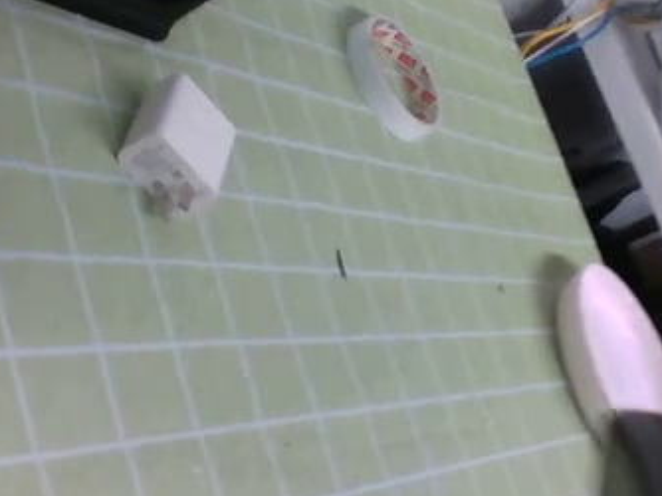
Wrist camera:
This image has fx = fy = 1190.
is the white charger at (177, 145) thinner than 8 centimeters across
Yep
